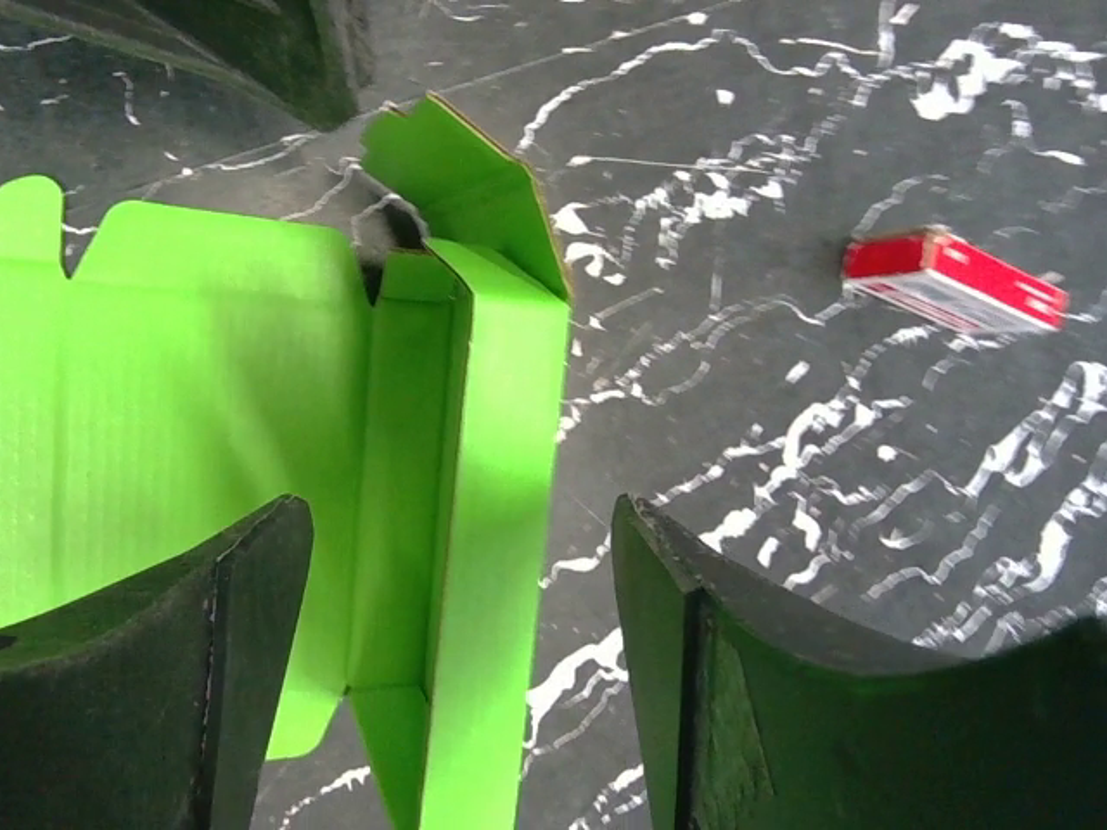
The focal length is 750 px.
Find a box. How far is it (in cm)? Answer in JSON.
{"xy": [929, 272], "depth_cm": 25.0}
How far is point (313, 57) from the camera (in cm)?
14.6
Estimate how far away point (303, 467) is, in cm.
21.9
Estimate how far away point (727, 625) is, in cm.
8.0
